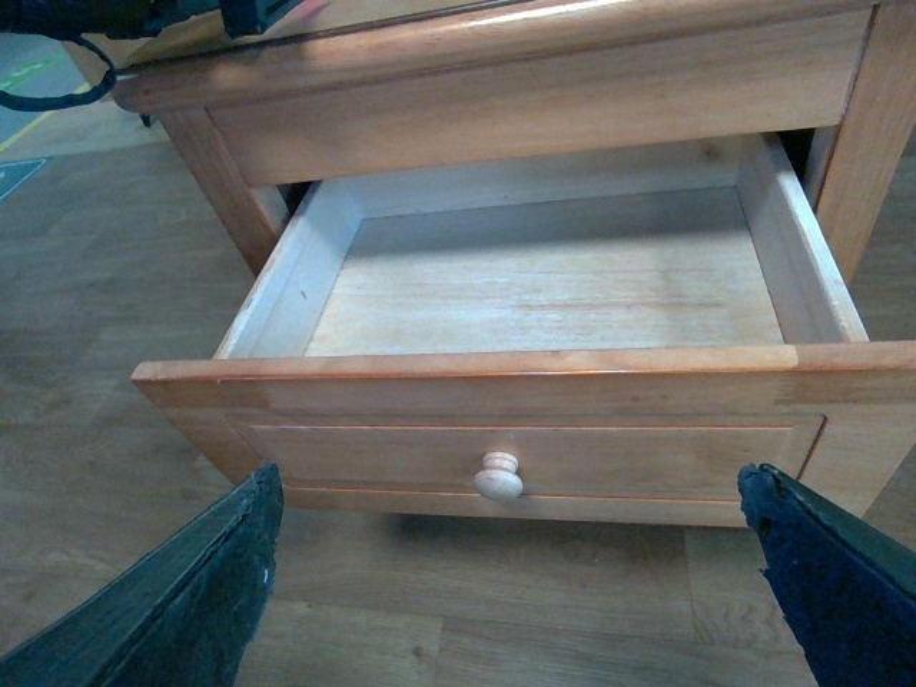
Depth-wise, along the approach, the top drawer at x=473, y=365 lies in front of the fingers by 0.14 metres.
